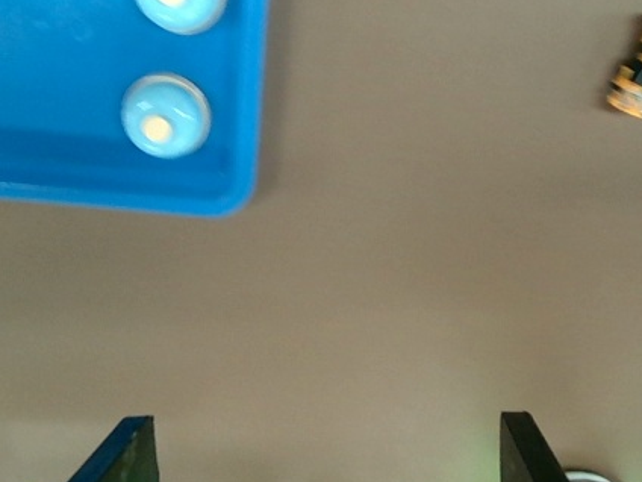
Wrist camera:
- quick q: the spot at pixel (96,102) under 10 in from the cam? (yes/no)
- no
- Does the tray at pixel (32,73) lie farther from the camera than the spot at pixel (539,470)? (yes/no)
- yes
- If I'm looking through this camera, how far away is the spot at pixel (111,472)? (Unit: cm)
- approximately 12.9 cm
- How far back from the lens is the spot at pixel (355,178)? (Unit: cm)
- approximately 50.5 cm
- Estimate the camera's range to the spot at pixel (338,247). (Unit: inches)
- approximately 21.1 in
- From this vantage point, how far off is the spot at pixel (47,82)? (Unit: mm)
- approximately 467 mm
